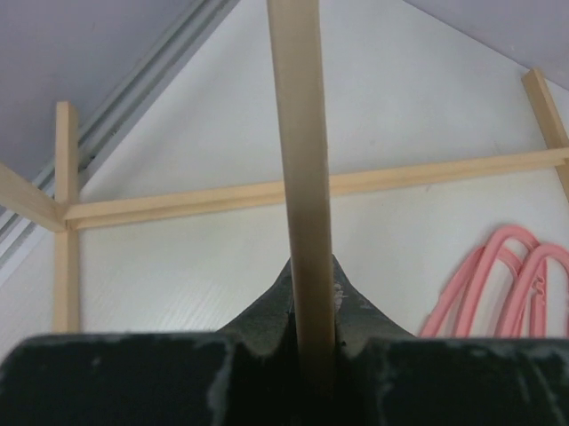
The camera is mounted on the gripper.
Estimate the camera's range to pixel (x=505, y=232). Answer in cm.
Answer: about 43.4 cm
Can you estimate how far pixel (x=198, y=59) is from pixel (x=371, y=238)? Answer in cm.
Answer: about 30.5 cm
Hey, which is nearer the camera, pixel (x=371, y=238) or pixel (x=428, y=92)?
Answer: pixel (x=371, y=238)
